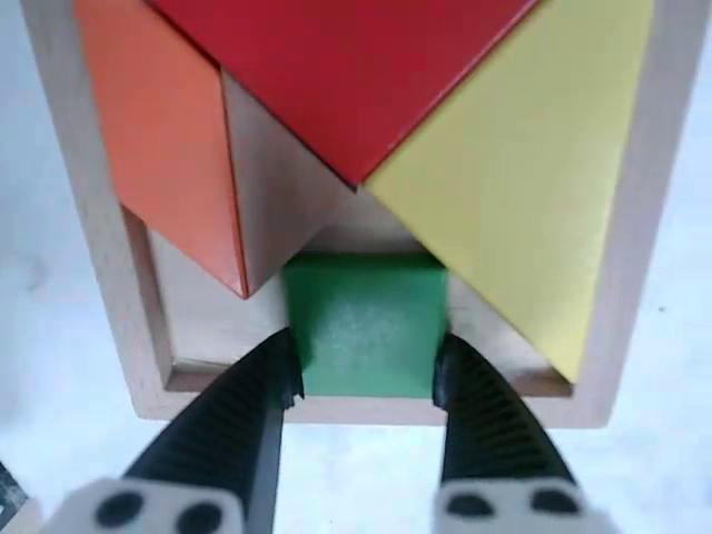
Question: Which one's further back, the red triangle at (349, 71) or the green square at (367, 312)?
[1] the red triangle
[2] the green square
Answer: 2

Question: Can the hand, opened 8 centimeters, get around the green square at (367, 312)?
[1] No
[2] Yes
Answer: 2

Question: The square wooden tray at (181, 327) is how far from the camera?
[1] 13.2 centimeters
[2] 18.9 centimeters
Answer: 1

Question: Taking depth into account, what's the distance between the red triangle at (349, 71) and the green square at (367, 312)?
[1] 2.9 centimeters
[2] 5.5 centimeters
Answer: 2

